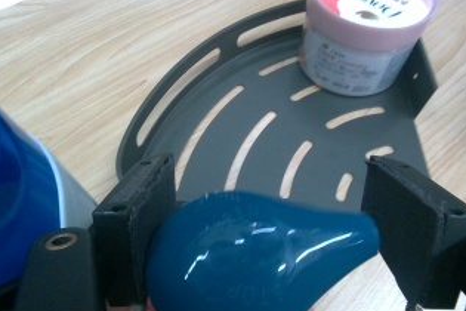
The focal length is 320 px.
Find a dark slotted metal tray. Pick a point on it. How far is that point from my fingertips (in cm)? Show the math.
Where the fingertips would meet: pixel (270, 186), depth ≈ 11.2 cm
Dark slotted metal tray: pixel (261, 134), depth ≈ 26.0 cm
Forward = object depth - fingertip depth = 26.0 - 11.2 = 14.8 cm
Right of the fingertips ≈ 0.6 cm
Down from the fingertips ≈ -3.3 cm
Total distance = √(forward² + right² + down²) = √(14.8² + 0.6² + (-3.3)²) = 15.2 cm
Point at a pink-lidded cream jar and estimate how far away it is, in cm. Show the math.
Pixel: (366, 22)
Edges: (302, 42), (413, 42)
Size in the image = 413 - 302 = 111 px
True size ≈ 8.5 cm
Depth = focal length · true size / size in the image = 320 · 8.5 / 111 = 24.5 cm
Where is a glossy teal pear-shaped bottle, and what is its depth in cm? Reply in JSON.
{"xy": [250, 252], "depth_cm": 7.0}
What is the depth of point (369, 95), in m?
0.281
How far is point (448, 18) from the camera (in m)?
0.346
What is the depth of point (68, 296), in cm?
5.2
